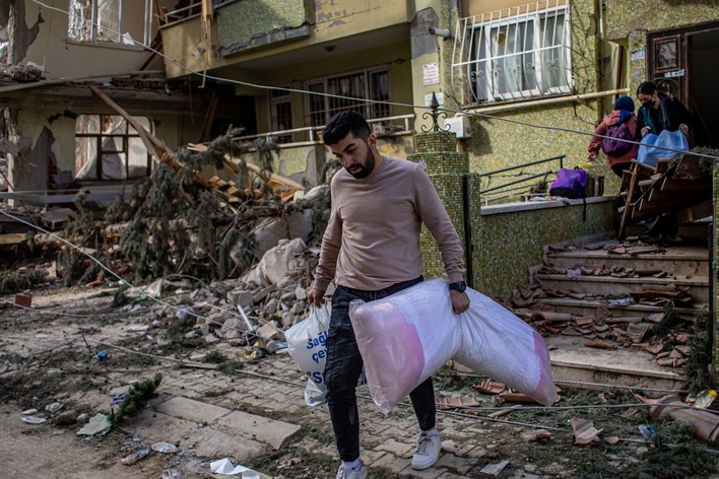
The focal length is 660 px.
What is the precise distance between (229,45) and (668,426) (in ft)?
48.5

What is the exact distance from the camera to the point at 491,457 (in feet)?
13.3

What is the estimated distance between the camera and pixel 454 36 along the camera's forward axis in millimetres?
12907

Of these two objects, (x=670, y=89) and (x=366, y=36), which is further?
(x=366, y=36)

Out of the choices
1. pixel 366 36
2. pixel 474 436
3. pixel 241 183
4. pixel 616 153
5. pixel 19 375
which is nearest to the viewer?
pixel 474 436

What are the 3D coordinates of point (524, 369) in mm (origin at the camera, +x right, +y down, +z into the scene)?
(933, 738, 3675)

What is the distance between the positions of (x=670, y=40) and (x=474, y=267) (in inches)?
203

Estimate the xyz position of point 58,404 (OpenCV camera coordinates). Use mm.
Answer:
(-2668, 1464, 5833)

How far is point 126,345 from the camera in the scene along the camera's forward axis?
7.79 m

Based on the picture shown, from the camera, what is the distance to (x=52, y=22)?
17.4m

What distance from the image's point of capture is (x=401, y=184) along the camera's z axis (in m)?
3.65

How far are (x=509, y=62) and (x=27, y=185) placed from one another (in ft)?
40.0

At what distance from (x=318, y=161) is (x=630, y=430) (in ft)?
38.2

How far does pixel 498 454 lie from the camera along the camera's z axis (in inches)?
161

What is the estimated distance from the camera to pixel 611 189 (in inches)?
369

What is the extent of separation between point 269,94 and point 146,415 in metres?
14.4

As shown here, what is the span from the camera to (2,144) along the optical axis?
641 inches

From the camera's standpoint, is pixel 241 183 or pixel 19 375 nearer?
pixel 19 375

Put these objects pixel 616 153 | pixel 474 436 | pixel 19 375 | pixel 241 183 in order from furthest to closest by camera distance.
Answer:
pixel 241 183
pixel 616 153
pixel 19 375
pixel 474 436

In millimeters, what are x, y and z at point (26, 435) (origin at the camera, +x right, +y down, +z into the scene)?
(-2595, 1535, 5133)

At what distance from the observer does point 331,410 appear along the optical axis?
3.59 metres

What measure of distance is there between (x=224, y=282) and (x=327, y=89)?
8599 mm

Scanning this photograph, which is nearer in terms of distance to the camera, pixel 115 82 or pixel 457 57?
pixel 457 57
